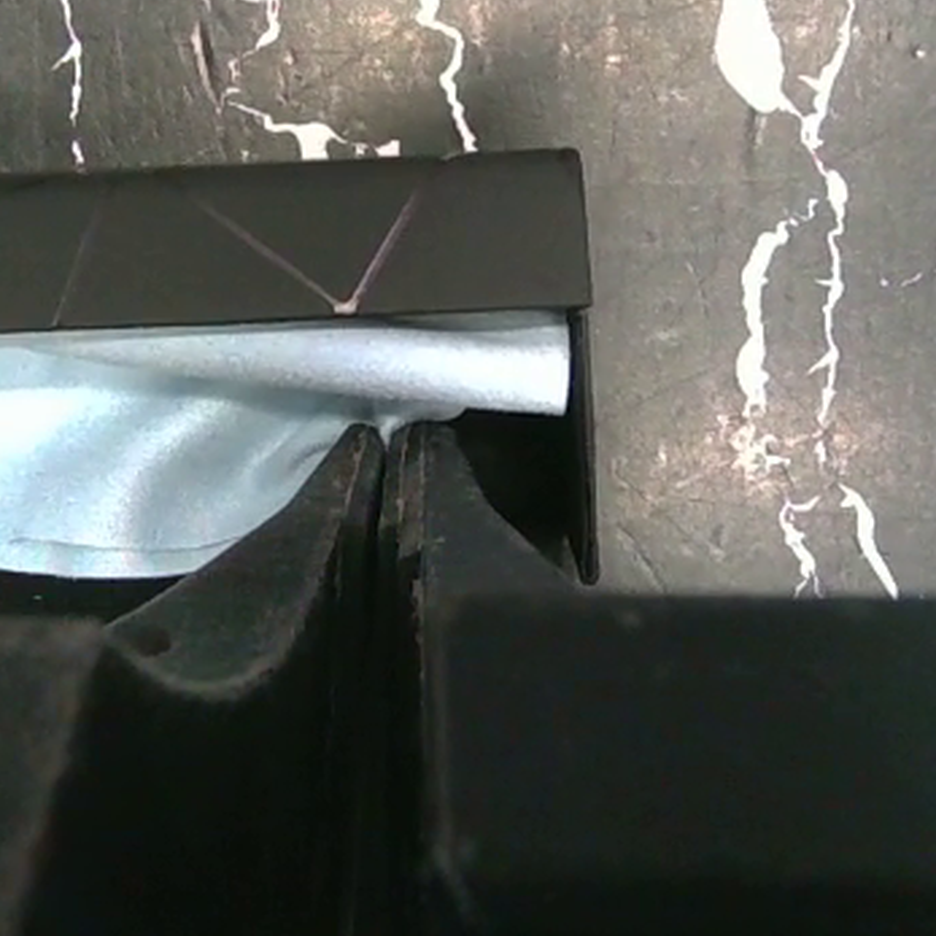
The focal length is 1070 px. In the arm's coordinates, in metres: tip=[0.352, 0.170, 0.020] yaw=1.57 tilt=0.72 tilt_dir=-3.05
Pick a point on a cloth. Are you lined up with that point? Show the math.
Cloth: pixel (76, 454)
Where the gripper would land if it went straight down: (394, 430)
Error right in the picture ≈ -0.044 m
Error up in the picture ≈ -0.002 m
Picture right, in the arm's axes = (cos(yaw), sin(yaw)) = (cos(1.57), sin(1.57)) = (0.001, 1.000)
Picture up, in the arm's axes = (-sin(yaw), cos(yaw)) = (-1.000, 0.001)
Move = error right * picture right + error up * picture up = -0.044 * (0.001, 1.000) + (-0.002) * (-1.000, 0.001) = (0.002, -0.044) m
Target = tip + move = (0.352, 0.170) + (0.002, -0.044) = (0.354, 0.126) m
Length of the move = sqrt(0.002^2 + (-0.044)^2) = 0.044 m
Lined up (within 0.02 m)? 0.044 >= 0.02, so no
